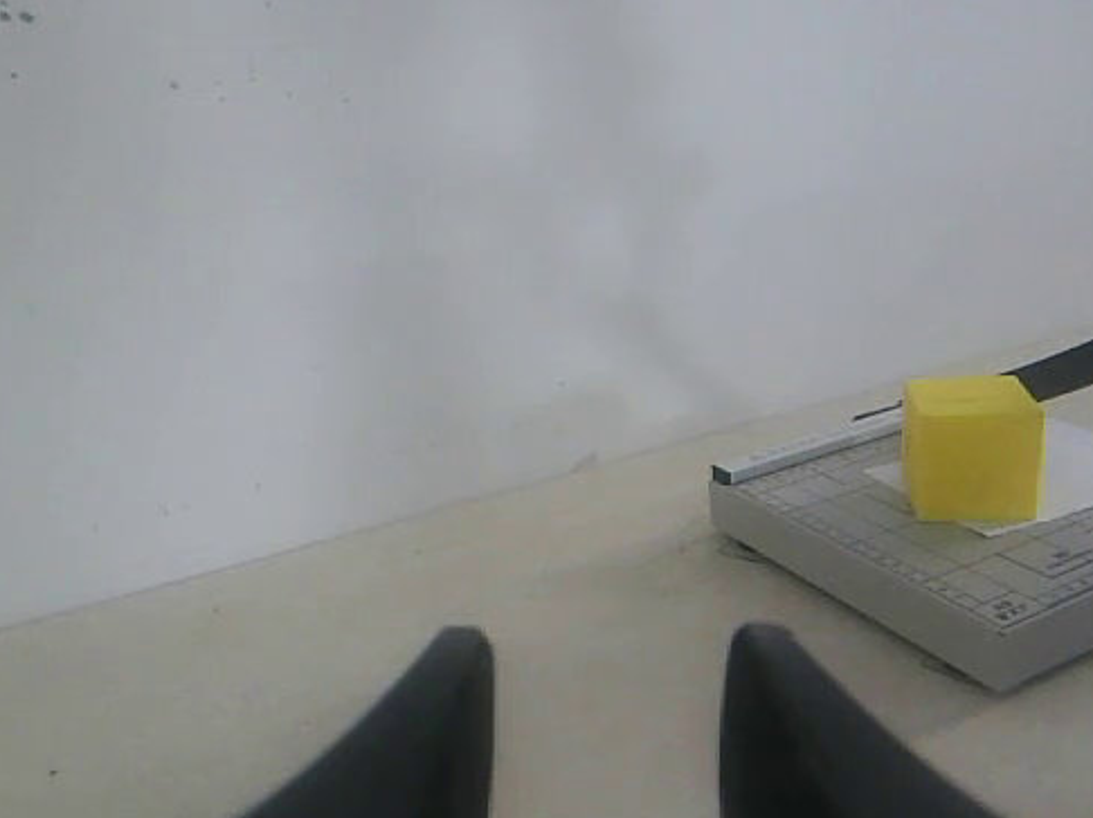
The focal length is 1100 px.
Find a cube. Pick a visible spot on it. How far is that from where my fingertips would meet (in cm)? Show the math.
Where the fingertips would meet: pixel (635, 746), depth: about 12.0 cm
Cube: pixel (970, 428), depth: about 56.8 cm
Forward = object depth - fingertip depth = 56.8 - 12.0 = 44.8 cm
Right of the fingertips: about 17.8 cm
Down from the fingertips: about -4.4 cm
Distance = sqrt(forward^2 + right^2 + down^2) = sqrt(44.8^2 + 17.8^2 + (-4.4)^2) = 48.4 cm
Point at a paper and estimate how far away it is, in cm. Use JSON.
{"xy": [1089, 468], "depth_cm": 63.4}
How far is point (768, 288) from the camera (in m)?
0.808
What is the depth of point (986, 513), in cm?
58.5
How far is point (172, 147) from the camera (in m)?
0.588
